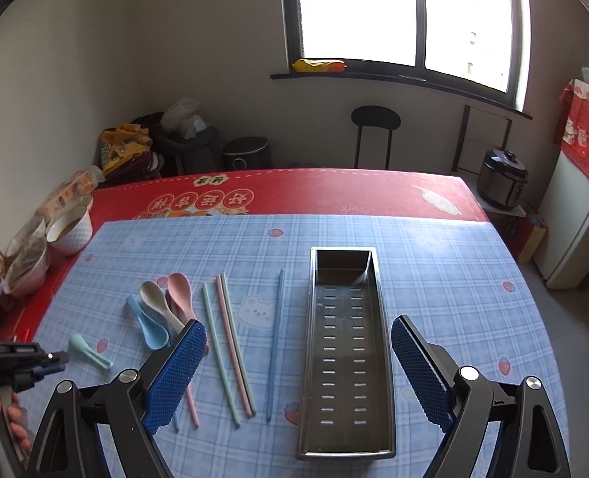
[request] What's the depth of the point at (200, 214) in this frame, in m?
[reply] It's roughly 0.537 meters from the lens.
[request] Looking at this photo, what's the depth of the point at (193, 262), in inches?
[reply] Around 16.8 inches.
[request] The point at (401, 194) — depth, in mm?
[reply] 547 millimeters.
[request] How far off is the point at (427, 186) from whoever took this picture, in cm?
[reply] Close to 57.2 centimeters.
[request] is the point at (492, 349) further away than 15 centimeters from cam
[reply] Yes.
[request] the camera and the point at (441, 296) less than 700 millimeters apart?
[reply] Yes.
